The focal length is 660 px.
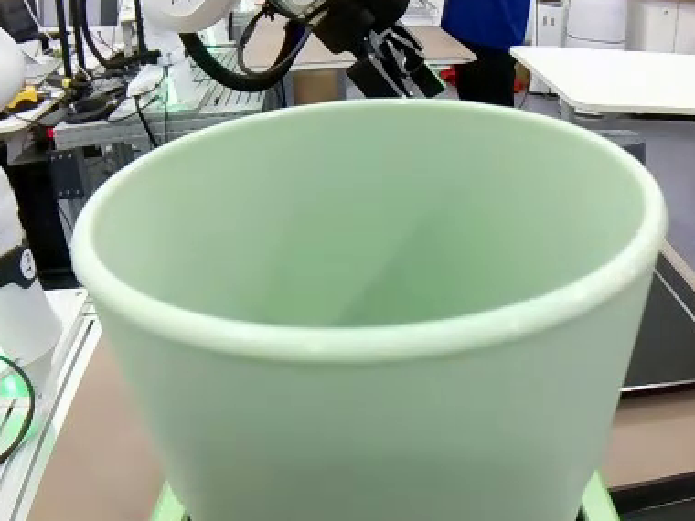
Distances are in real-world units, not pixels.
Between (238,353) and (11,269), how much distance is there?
2.488 ft

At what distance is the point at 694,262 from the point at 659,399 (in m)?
2.214

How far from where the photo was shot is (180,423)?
73 millimetres

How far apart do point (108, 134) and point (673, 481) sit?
1648mm

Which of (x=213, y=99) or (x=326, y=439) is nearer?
(x=326, y=439)

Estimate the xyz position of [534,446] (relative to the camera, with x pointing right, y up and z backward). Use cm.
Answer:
(2.1, -2.1, -7.1)

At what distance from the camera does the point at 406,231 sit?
0.433 feet

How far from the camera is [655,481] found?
38.2 cm

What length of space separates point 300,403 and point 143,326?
18mm

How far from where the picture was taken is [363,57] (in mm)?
590

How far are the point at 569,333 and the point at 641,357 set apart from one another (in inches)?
20.15

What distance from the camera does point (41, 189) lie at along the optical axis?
2199 millimetres

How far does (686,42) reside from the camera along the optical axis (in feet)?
11.831

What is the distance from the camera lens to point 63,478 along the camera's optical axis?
0.432m

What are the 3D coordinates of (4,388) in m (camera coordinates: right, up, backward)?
(-0.412, -0.150, -0.707)

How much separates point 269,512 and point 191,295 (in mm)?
52

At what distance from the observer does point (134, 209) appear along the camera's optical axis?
0.101m

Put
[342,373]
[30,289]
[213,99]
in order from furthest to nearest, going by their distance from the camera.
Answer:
[213,99] → [30,289] → [342,373]

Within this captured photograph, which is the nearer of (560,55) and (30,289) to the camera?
(30,289)

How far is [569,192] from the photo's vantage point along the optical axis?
0.106m

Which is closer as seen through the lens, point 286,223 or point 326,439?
point 326,439

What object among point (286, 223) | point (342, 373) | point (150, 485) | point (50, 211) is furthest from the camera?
point (50, 211)

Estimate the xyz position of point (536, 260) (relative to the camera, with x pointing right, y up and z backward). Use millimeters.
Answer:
(34, 0, -117)
